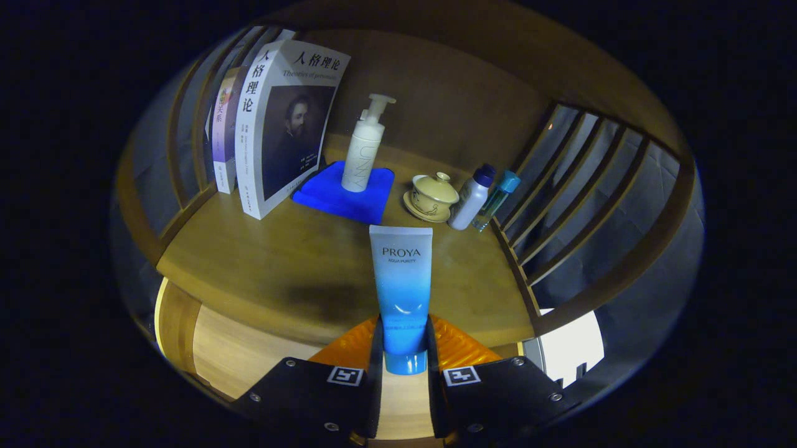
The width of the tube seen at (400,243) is 3.1 cm.
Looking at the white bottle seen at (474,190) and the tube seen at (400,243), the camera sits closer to the tube.
